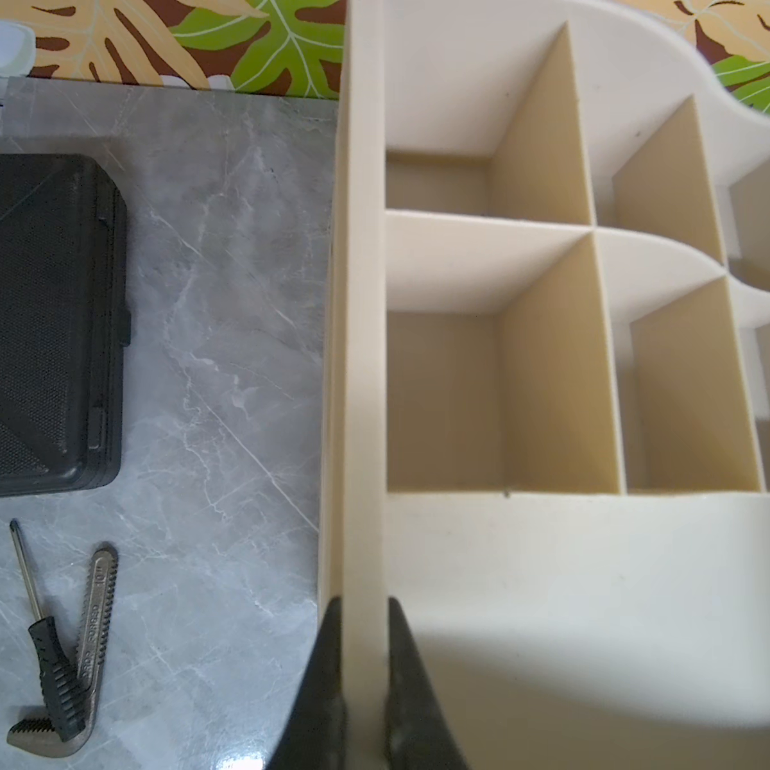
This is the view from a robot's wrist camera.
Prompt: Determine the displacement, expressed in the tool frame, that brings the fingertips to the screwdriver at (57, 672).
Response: Shift 20.3 cm to the left, 20.5 cm down and 11.4 cm forward.

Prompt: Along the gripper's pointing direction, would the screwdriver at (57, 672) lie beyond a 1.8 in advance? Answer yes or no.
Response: yes

